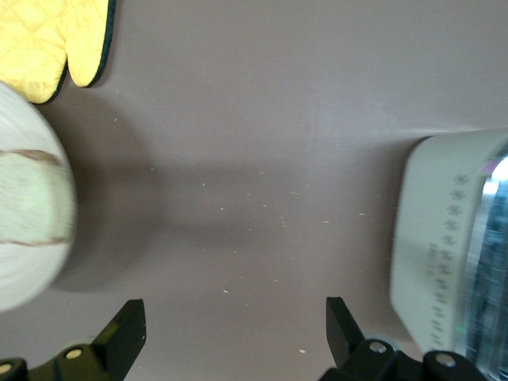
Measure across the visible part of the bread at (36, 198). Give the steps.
Actual span ≈ 13.8 cm
Endpoints: (36, 150), (36, 244)
Span in the image = 244 - 150 = 94 px
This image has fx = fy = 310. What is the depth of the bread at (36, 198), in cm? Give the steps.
Depth = focal length × actual span / span in the image = 310 × 13.8 / 94 = 45.5 cm
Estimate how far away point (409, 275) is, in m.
0.34
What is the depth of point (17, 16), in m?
0.40
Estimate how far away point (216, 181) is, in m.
0.42
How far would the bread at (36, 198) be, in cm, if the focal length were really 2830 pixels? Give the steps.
Depth = focal length × actual span / span in the image = 2830 × 13.8 / 94 = 415.5 cm
